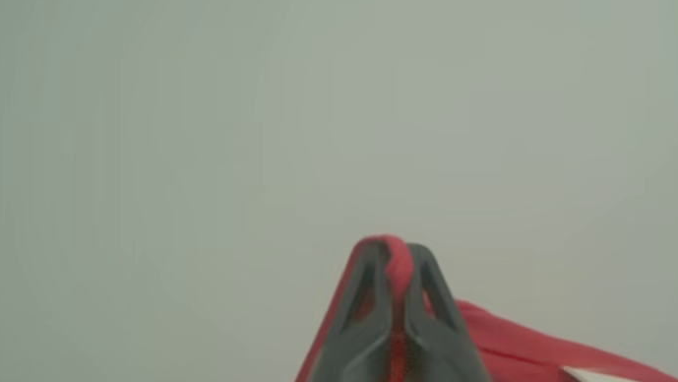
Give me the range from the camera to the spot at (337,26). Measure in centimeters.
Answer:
roughly 46.5 cm
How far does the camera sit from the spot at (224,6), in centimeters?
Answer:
roughly 45.2 cm
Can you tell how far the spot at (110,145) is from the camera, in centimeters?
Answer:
roughly 40.1 cm
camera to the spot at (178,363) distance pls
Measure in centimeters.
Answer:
roughly 26.1 cm
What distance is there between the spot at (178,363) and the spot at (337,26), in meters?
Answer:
roughly 0.335 m
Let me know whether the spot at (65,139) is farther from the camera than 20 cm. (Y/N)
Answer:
Y
